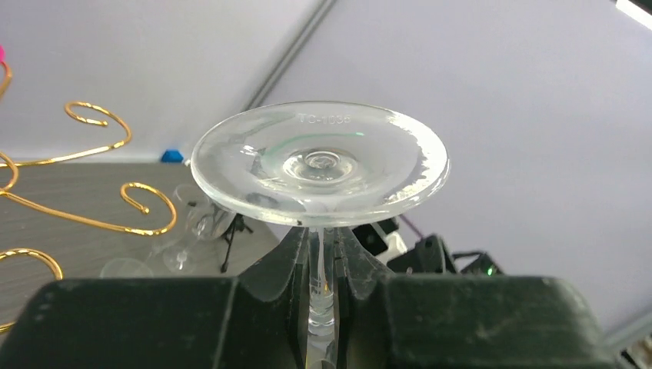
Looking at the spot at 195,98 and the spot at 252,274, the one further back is the spot at 195,98.
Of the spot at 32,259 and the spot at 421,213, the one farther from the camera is the spot at 421,213.
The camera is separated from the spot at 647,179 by 65.6 centimetres.
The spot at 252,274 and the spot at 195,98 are 84.0 centimetres apart.
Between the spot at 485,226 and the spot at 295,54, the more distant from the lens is the spot at 295,54.
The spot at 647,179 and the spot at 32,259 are 109.6 centimetres apart.
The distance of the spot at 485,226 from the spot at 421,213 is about 14.8 centimetres.
